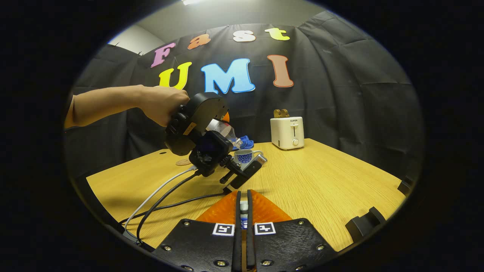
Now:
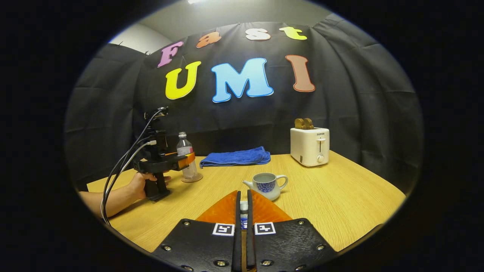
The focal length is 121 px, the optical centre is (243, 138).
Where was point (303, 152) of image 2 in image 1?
[280, 136]
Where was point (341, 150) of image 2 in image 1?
[318, 137]
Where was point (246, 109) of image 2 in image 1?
[231, 103]
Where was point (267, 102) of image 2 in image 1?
[250, 96]
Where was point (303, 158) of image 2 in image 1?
[280, 143]
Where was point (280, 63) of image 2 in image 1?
[262, 62]
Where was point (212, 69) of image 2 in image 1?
[202, 69]
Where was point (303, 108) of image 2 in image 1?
[283, 101]
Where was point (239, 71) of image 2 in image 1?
[225, 71]
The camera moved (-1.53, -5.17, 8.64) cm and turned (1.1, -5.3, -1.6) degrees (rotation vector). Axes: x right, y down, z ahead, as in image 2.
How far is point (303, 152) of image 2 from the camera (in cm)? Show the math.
In image 1: (280, 136)
Lens distortion: too large to triangulate
Depth by eye ≈ 40.6 cm
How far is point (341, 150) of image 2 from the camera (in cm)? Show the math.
In image 1: (318, 137)
Lens distortion: too large to triangulate
Depth by eye ≈ 51.5 cm
